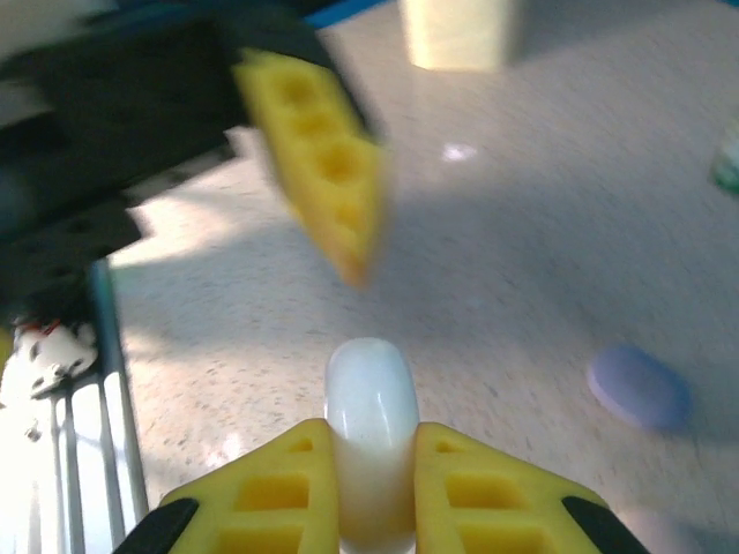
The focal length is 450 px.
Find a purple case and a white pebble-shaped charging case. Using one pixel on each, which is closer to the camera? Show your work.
Purple case: at (639, 387), depth ≈ 27.5 cm
White pebble-shaped charging case: at (370, 404), depth ≈ 8.7 cm
Comparison: 8.7 < 27.5
Closer: white pebble-shaped charging case
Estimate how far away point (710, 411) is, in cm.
28.4
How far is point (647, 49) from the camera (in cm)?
46.7
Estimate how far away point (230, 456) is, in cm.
32.7
